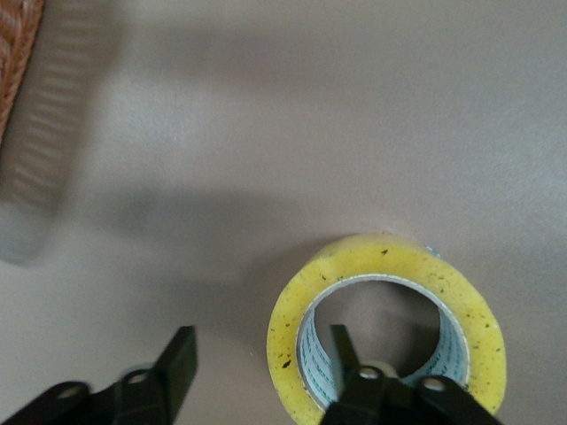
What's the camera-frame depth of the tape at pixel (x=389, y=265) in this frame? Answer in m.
0.160
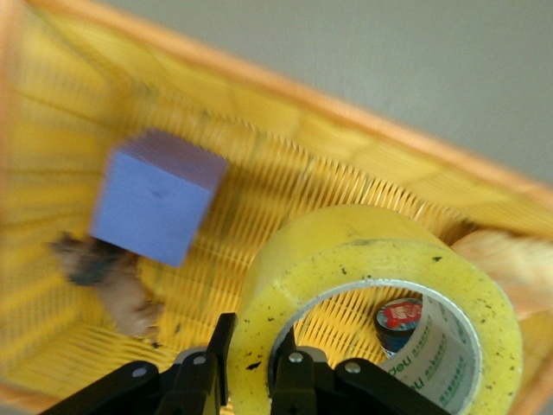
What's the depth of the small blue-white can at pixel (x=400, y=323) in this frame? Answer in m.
0.255
